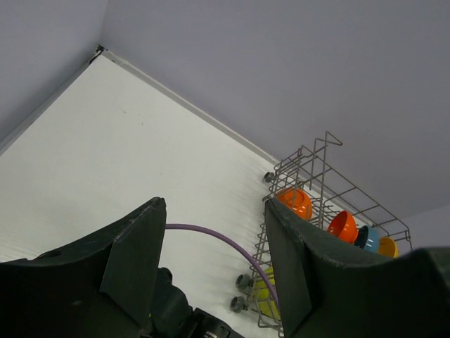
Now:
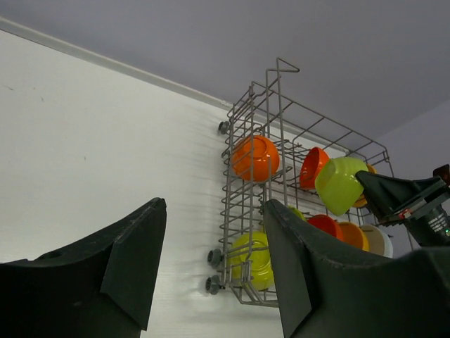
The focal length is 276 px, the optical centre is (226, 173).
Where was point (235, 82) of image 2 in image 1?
[285, 142]
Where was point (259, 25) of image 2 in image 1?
[315, 104]
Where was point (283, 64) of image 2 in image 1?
[330, 137]
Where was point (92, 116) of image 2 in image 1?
[172, 144]
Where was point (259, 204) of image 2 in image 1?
hidden
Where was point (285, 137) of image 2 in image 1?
[318, 197]
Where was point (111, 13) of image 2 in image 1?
[207, 74]
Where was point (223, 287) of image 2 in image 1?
[246, 308]
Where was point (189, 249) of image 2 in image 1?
[223, 269]
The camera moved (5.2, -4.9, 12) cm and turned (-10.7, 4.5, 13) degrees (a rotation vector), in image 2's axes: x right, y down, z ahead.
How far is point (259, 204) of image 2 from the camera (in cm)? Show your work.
Match in image 1: hidden, so can't triangulate
Depth by eye ≈ 67.6 cm
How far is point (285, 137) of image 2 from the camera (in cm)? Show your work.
Match in image 1: (318, 197)
Lens distortion: small
With the camera's turn undone = (318, 197) rotated by (10.7, -4.5, -13) degrees = (292, 127)
Disparity in y = 127 - 137 = -10 px
Pixels from centre = 127 - 173 = -46 px
Depth = (focal length * move down - pixels from centre * move ahead) / disparity = (276 * (-4.9) - (-46) * 12) / (-10) = (-1352.4 - (-552)) / (-10) = -800.4 / (-10) = 80.0 cm
